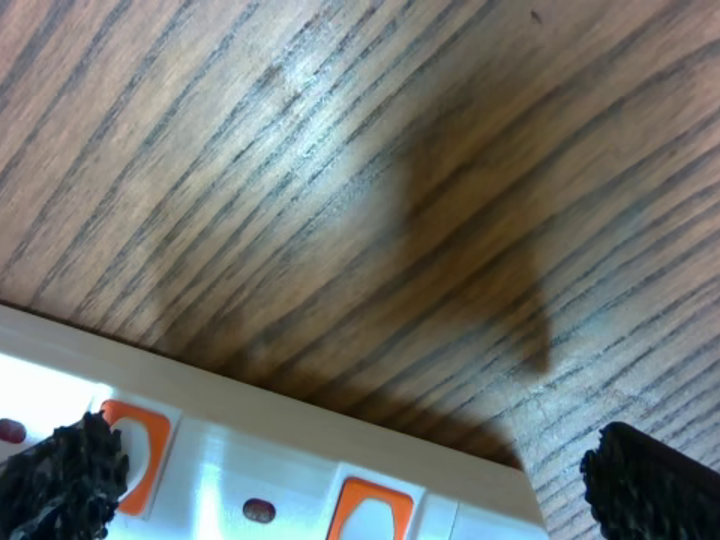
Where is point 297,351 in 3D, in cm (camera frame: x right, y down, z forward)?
(-1.5, 1.9, 11.6)

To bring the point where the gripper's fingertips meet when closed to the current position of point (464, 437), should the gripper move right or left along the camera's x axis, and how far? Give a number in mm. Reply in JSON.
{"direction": "right", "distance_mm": 25}

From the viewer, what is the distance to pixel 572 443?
118mm

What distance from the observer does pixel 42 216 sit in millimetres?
111

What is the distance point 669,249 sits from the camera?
0.335 ft

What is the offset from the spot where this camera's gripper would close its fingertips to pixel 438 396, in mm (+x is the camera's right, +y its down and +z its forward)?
(18, -4, 22)

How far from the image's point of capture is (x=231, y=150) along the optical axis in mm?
103

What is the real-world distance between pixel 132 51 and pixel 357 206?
0.183 feet

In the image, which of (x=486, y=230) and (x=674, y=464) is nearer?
(x=674, y=464)

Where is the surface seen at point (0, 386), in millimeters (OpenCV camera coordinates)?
(-75, 24, 101)

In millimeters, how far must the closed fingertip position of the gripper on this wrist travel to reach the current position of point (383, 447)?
16

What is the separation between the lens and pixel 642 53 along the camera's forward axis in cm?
9.2

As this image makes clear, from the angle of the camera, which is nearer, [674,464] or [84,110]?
[674,464]

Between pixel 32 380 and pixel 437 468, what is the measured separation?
88mm

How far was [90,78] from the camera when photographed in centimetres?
10.1

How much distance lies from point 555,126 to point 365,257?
1.87 inches

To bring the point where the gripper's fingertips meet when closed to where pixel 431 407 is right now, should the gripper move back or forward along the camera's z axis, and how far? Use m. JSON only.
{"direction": "forward", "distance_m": 0.023}

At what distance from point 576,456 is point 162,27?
0.441 ft

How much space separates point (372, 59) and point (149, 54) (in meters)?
0.046

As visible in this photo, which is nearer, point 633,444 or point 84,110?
point 633,444

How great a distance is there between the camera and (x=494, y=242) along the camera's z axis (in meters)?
0.105

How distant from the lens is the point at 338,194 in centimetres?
10.4

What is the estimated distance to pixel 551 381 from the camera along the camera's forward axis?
0.114m

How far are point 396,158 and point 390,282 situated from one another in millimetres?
27

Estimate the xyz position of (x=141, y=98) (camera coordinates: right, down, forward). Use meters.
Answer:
(-0.046, -0.036, 0.102)
